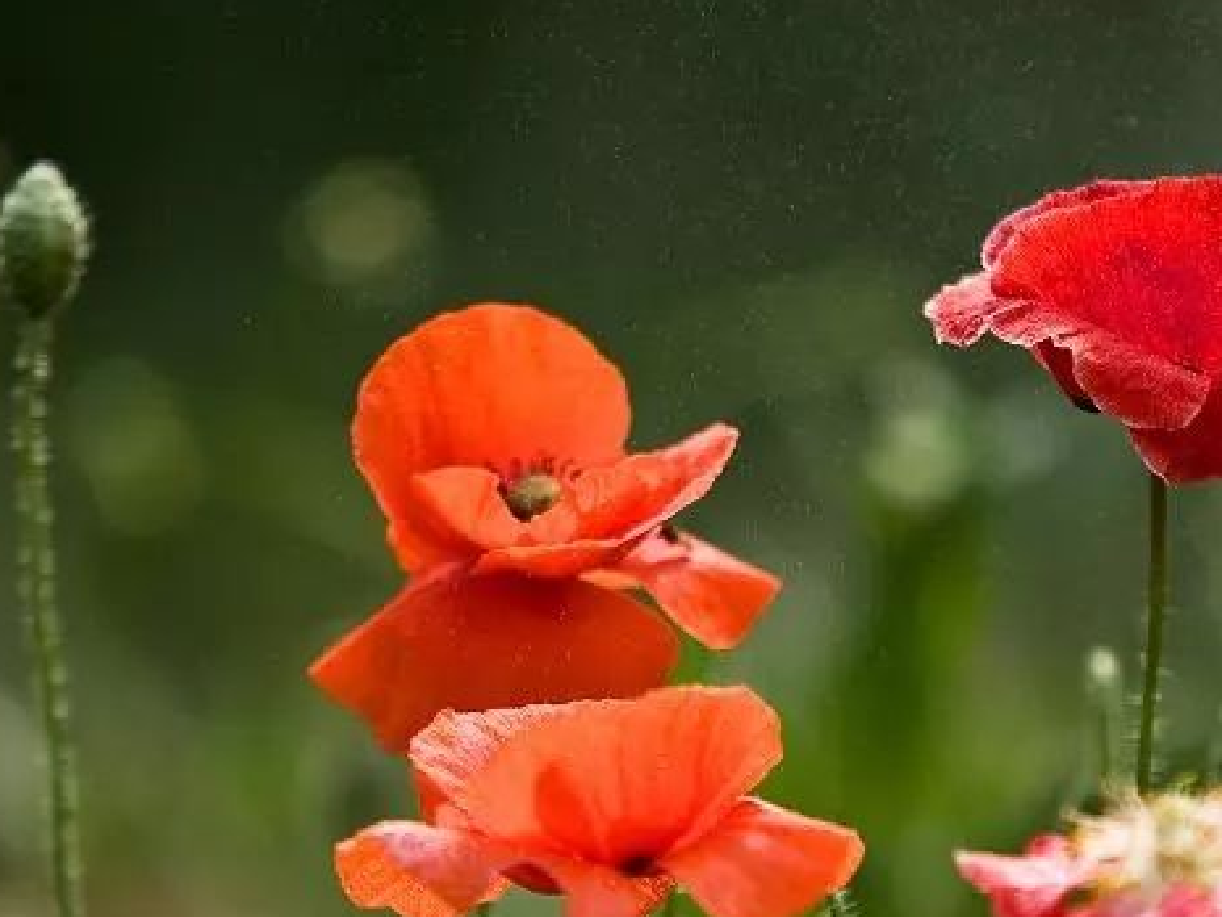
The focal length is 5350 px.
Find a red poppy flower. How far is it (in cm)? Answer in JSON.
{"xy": [603, 818], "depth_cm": 60.8}
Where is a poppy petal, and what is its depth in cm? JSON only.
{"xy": [492, 650], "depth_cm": 66.1}
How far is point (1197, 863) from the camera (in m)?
0.606
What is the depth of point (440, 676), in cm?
66.2
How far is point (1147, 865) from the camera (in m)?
0.607
